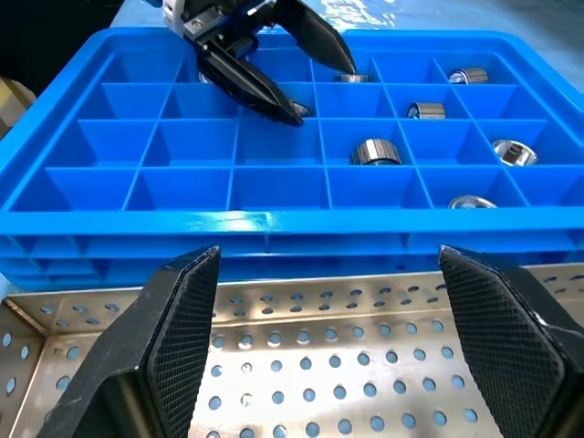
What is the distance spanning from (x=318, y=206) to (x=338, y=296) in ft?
0.25

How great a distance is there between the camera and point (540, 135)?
0.850 ft

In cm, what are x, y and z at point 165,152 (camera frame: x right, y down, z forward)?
(-8.6, -4.7, 25.4)

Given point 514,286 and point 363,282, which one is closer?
point 514,286

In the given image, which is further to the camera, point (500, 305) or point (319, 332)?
point (319, 332)

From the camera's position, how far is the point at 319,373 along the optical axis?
176 millimetres

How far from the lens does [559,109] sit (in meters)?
0.25

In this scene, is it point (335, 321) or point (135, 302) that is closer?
point (135, 302)

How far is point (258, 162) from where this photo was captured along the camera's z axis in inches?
10.33

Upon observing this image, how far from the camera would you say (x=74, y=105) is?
25.0 cm

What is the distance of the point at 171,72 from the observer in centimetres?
31.6

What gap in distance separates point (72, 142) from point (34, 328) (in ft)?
0.41

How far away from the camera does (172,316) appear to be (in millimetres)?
67

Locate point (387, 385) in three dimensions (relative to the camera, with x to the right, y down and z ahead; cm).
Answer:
(4.9, 8.1, 17.4)

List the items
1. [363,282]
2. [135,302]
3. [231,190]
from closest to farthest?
[135,302] → [363,282] → [231,190]

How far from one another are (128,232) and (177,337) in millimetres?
101

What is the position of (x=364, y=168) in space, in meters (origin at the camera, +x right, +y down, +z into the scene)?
(0.047, -0.031, 0.219)

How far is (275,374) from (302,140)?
0.521 ft

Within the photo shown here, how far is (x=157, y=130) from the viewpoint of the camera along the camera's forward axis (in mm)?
242

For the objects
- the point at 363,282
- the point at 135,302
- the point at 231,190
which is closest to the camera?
the point at 135,302

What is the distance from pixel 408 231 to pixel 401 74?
220mm

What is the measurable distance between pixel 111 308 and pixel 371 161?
168mm

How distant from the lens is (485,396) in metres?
0.08
